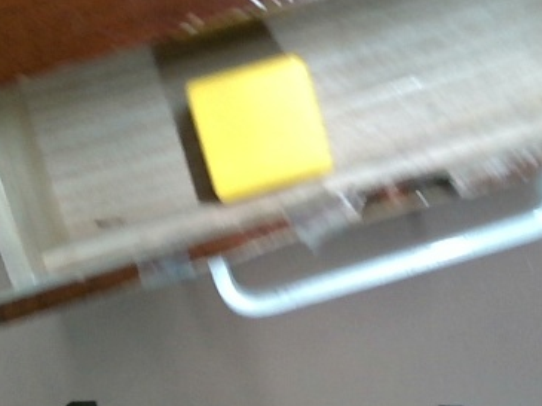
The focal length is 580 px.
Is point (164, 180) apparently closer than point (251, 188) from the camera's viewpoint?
No

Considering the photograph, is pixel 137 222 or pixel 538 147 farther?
pixel 137 222

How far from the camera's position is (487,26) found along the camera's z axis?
0.290 meters

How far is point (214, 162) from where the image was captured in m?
0.247

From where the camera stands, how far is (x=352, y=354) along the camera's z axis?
42.4 centimetres

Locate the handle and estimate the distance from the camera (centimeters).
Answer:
(395, 268), 29.7 centimeters

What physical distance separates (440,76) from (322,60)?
2.42 inches

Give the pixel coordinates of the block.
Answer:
(257, 130)

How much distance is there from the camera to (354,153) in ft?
0.968

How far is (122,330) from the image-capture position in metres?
0.423

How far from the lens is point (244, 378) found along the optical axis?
425mm

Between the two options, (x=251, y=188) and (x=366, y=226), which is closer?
(x=251, y=188)

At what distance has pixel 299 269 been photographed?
419 millimetres

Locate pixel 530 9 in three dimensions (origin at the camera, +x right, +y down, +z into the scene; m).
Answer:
(0.135, -0.100, 0.289)

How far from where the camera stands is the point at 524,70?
29.2cm

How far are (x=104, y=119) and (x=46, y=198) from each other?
4.8cm

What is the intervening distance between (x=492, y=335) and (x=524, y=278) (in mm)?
49

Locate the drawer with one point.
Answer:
(456, 45)

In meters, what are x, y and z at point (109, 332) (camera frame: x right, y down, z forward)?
(-0.117, 0.094, 0.423)

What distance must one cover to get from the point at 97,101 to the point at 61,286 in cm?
10.5
